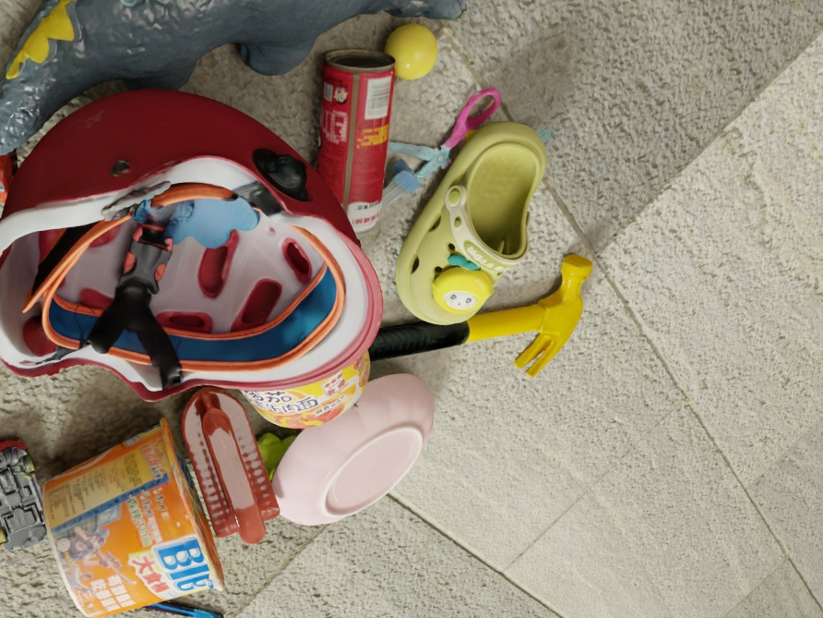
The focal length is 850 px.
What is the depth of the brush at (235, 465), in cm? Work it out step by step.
Edge pixels: (200, 388), (255, 543)
True size across the view ≈ 14.4 cm
Size in pixels = sqrt((255 - 200)^2 + (543 - 388)^2) = 164 px
Depth = focal length * true size / size in pixels = 850 * 14.4 / 164 = 74.6 cm
